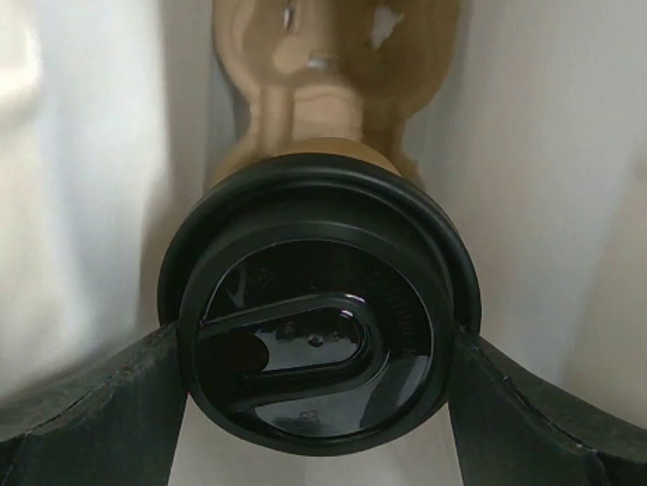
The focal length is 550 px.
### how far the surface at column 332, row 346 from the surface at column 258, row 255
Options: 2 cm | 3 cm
3 cm

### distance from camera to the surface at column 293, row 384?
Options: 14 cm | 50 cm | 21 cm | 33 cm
14 cm

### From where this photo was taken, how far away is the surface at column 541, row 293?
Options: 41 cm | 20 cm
20 cm

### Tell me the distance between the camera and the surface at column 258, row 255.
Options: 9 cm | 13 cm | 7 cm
13 cm

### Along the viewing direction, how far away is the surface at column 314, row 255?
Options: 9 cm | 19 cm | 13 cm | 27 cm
13 cm

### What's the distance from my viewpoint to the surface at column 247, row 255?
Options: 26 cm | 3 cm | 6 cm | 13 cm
13 cm

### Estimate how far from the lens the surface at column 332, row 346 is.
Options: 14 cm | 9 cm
14 cm

